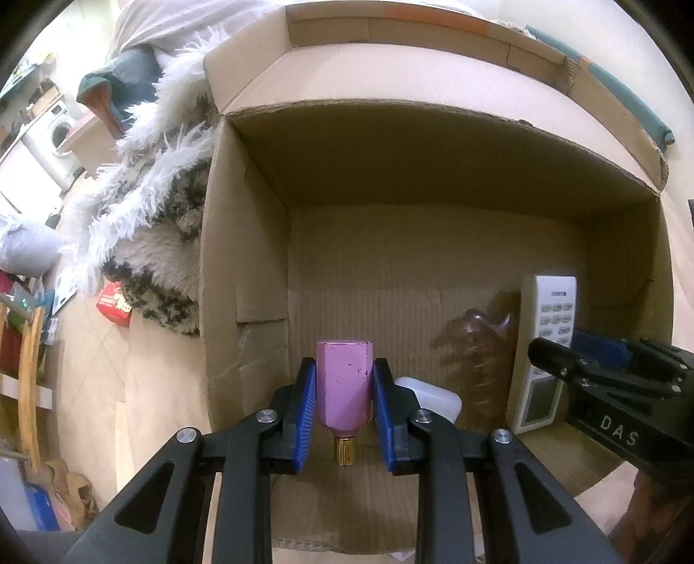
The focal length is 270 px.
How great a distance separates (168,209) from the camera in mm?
143

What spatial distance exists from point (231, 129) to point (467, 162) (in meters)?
0.109

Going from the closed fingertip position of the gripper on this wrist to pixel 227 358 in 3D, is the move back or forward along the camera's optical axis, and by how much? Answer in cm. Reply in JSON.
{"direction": "back", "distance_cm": 4.2}

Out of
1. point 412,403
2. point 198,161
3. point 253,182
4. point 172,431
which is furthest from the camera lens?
point 172,431

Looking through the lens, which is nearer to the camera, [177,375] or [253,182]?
[253,182]

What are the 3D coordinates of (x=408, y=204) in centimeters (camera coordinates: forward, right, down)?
(17.5, 4.5, -6.3)

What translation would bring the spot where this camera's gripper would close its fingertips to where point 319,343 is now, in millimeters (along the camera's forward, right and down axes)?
(-21, -10, -15)

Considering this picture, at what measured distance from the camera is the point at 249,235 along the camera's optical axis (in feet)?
0.366

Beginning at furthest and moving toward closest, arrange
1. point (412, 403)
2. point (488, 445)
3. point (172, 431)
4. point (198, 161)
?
point (172, 431) → point (198, 161) → point (412, 403) → point (488, 445)

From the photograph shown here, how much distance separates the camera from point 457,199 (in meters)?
0.159

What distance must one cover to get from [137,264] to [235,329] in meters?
0.116

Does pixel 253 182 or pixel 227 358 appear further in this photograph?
pixel 253 182

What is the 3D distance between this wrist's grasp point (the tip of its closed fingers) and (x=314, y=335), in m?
0.050

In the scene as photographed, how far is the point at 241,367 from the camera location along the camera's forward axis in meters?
0.100

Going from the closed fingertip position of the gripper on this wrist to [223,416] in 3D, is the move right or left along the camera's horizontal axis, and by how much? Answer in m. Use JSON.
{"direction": "left", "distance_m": 0.042}

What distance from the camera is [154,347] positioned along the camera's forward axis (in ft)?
0.643

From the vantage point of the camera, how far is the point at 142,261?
144 millimetres

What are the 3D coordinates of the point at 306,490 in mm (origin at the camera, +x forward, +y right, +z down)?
(148, -26, 135)

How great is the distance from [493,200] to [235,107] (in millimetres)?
163

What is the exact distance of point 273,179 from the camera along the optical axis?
0.131m

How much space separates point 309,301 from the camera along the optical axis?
6.98 inches

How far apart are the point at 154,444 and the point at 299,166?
0.790 feet

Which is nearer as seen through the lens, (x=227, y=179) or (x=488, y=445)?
(x=488, y=445)

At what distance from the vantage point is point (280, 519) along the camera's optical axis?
0.137 meters

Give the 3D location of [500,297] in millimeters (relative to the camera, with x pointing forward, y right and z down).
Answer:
(171, 113, 2)

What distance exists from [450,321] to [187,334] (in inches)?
8.25

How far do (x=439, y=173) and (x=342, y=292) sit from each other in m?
0.096
